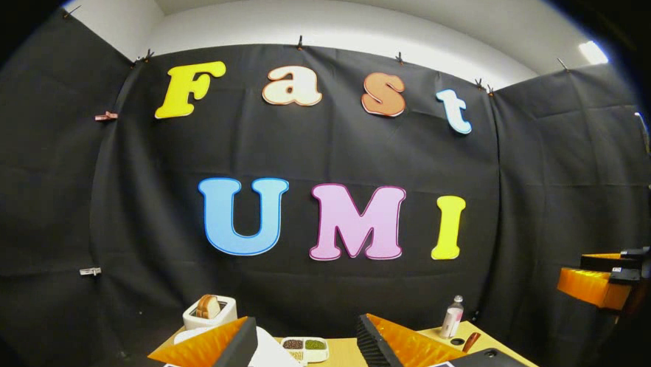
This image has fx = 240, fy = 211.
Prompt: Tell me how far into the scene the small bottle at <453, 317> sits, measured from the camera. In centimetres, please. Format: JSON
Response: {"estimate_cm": 61.8}

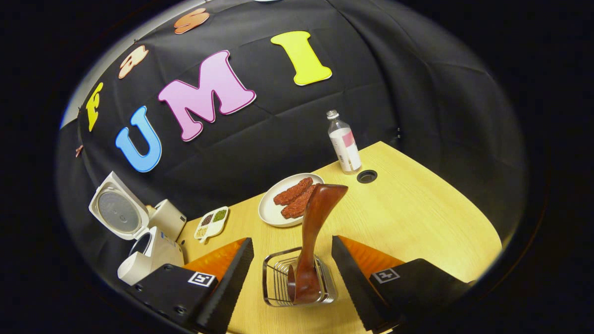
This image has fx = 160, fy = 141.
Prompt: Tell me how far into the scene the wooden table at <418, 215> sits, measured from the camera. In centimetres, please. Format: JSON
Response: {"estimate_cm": 20.4}

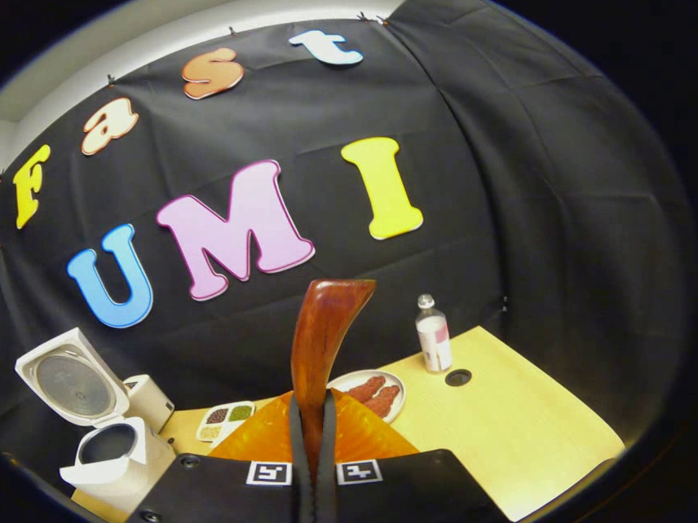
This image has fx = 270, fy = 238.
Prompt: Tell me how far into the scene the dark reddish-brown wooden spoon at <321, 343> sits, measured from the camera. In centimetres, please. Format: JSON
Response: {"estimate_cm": 10.8}

